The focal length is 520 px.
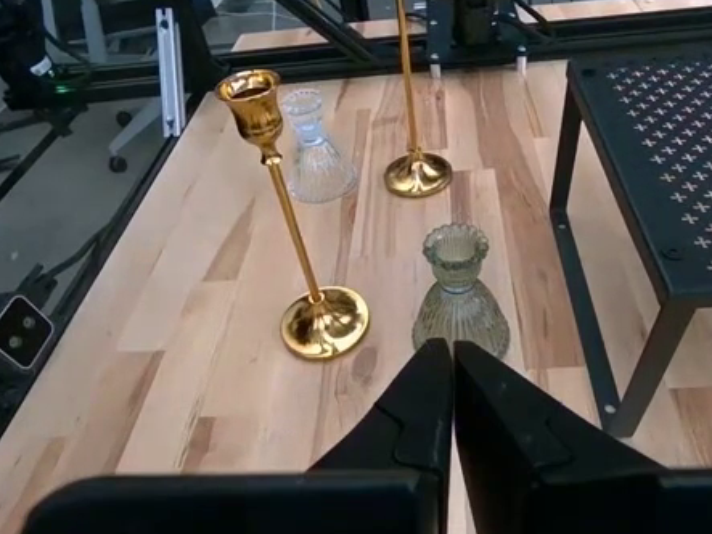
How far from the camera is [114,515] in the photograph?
36 millimetres

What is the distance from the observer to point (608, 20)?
0.65m

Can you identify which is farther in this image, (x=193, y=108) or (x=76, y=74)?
(x=76, y=74)

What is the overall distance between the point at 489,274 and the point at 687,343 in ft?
0.48

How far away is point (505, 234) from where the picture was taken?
43.4 centimetres

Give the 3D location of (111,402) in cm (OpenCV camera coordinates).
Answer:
(-17.2, 9.7, 38.6)

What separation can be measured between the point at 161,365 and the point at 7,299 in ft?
0.39

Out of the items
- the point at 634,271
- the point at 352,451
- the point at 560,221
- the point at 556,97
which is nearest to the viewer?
the point at 352,451

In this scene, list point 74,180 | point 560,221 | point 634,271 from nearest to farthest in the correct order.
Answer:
point 634,271, point 560,221, point 74,180

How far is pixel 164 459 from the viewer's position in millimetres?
347

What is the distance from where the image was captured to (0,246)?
1993mm

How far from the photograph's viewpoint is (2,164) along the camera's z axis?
7.945ft

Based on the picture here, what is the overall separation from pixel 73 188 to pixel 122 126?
0.44m

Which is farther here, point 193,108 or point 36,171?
point 36,171

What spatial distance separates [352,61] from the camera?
2.245ft

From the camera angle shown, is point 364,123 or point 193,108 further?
point 193,108

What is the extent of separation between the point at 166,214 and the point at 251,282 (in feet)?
0.49

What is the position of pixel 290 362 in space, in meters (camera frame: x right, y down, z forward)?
(-0.046, 0.069, 0.383)

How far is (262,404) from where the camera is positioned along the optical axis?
1.188 ft

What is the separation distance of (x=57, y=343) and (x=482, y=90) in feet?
1.63

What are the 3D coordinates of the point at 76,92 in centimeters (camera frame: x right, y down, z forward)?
(-39.5, -24.8, 78.1)

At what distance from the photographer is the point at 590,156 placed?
1.590ft

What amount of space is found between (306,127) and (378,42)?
29.5cm
